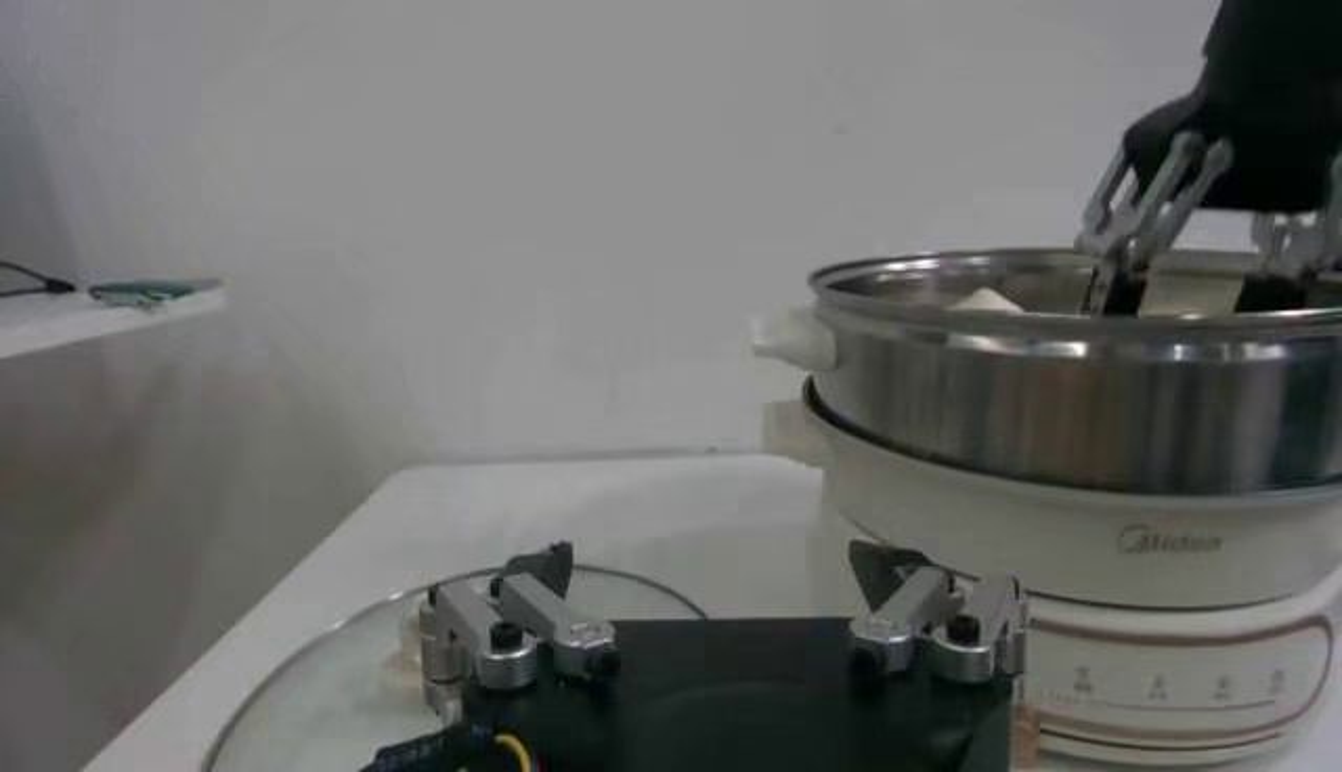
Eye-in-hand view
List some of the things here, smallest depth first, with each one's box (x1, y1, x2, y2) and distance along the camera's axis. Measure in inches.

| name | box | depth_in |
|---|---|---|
| white electric cooker | [755, 250, 1342, 768] | 10.8 |
| stainless steel steamer pot | [807, 250, 1342, 495] | 11.6 |
| glass lid | [203, 566, 702, 772] | 16.1 |
| white food piece | [1139, 273, 1243, 319] | 17.8 |
| white food piece | [950, 287, 1023, 315] | 18.3 |
| green flat object | [88, 279, 220, 308] | 21.6 |

